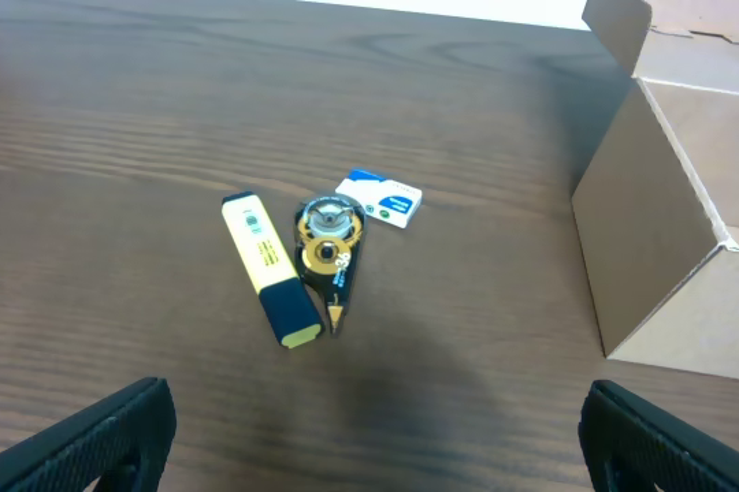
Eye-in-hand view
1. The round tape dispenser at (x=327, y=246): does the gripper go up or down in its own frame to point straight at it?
Down.
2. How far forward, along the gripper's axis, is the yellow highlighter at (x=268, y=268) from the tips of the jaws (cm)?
15.1 cm.
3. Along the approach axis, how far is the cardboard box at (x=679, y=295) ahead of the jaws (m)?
0.104 m.
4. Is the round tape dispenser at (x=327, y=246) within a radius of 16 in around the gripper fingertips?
Yes.
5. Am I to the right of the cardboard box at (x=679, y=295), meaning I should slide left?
No.
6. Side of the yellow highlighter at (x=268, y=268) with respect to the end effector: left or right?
Left.
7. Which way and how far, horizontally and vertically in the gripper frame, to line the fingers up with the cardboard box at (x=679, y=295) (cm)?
Right: 14.3 cm and down: 3.9 cm.
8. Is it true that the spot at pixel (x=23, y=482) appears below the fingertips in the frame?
Yes.
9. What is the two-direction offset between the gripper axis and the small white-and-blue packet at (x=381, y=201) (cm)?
Right: 0.5 cm and down: 3.2 cm.
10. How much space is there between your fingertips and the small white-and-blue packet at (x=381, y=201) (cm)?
21.4 cm.
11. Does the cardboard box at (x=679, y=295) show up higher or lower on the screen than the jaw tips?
Higher.
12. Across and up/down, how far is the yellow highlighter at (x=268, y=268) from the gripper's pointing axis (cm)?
Left: 5.9 cm and down: 5.0 cm.
